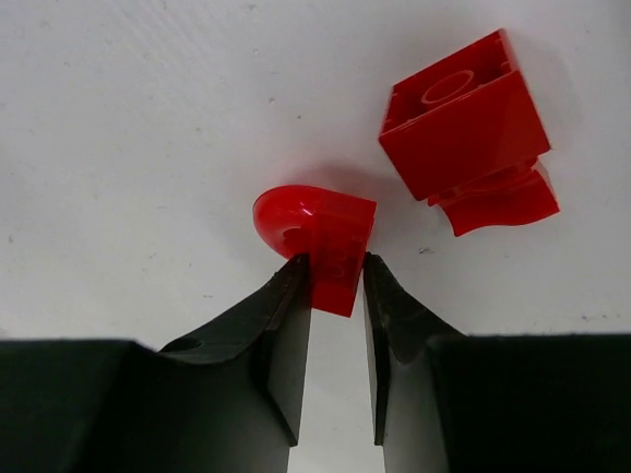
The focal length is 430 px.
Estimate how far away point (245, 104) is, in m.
0.126
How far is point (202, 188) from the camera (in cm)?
14.9
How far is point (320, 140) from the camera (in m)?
0.129
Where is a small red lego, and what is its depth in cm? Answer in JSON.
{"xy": [464, 140], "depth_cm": 8.8}
